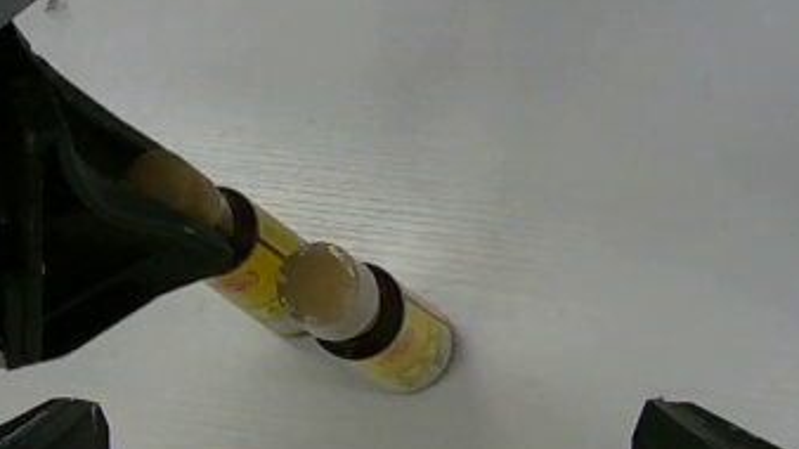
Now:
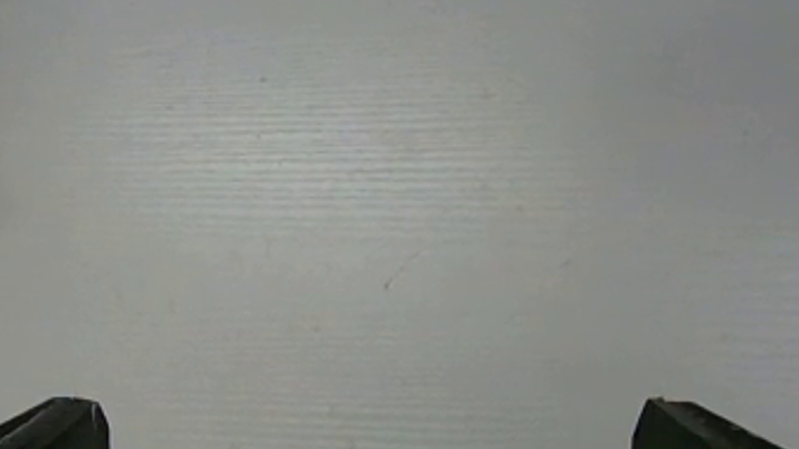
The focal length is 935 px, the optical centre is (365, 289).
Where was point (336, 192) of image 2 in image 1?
[365, 227]
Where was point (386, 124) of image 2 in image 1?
[417, 174]
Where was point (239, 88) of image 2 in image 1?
[289, 126]
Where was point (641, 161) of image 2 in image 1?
[635, 233]
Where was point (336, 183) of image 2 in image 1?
[366, 219]
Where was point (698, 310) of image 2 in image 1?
[671, 365]
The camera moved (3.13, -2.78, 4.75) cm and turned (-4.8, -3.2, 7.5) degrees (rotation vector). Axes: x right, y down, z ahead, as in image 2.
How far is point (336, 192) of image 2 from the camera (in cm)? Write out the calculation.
Same point in image 1: (365, 227)
Lens distortion: small
With the camera's turn undone = (365, 227) rotated by (4.8, 3.2, -7.5) degrees = (404, 145)
Shift in x = 404 − 336 = 68 px
Pixels from centre = 404 − 365 = 39 px
Depth = (focal length × move right − pixels from centre × move ahead) / shift = (935 × 3.13 − 39 × 4.75) / 68 = (2926.55 − 185.25) / 68 = 2741.3 / 68 = 40.3 cm
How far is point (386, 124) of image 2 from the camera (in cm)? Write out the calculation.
Same point in image 1: (417, 174)
Lens distortion: small
With the camera's turn undone = (417, 174) rotated by (4.8, 3.2, -7.5) degrees = (450, 84)
Shift in x = 450 − 386 = 64 px
Pixels from centre = 450 − 365 = 85 px
Depth = (focal length × move right − pixels from centre × move ahead) / shift = (935 × 3.13 − 85 × 4.75) / 64 = (2926.55 − 403.75) / 64 = 2522.8 / 64 = 39.4 cm
